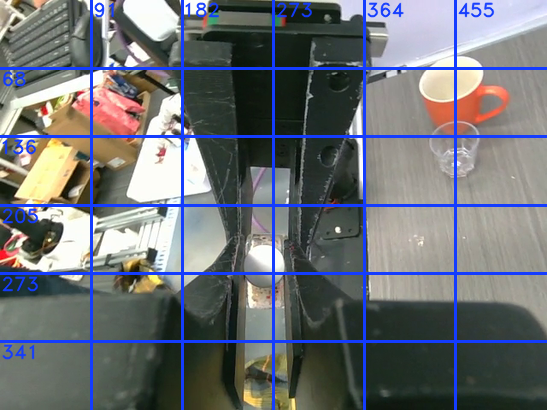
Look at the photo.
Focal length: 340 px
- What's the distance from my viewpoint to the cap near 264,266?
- about 12.0 centimeters
